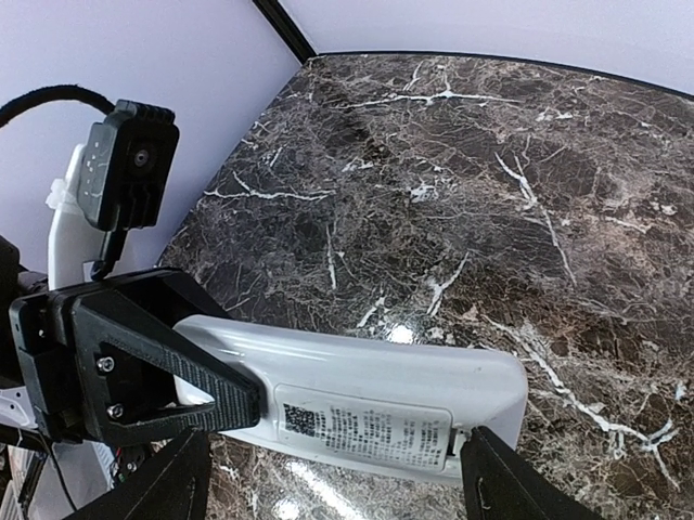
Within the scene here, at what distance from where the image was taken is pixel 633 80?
1.047 feet

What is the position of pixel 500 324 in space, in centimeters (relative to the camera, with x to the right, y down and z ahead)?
(14.0, 5.4, 29.4)

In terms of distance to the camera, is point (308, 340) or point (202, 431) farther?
point (308, 340)

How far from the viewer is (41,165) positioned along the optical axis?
1.455 feet

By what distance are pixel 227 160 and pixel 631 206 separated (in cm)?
61.6

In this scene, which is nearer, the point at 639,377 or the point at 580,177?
the point at 639,377

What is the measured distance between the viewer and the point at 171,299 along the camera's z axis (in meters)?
0.158

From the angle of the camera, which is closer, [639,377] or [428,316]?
[639,377]

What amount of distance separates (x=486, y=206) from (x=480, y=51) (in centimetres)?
29.3

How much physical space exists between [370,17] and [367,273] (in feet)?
1.473

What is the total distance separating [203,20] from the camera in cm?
54.9

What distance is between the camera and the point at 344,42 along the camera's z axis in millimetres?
624

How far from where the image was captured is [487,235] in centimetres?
33.6

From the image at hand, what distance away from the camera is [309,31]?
648 mm

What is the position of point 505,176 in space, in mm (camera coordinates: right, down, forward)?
(175, -88, 352)

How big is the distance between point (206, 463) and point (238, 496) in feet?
1.050

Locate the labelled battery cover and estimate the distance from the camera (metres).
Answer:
(363,426), 0.104 metres

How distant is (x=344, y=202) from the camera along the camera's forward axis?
1.467 ft
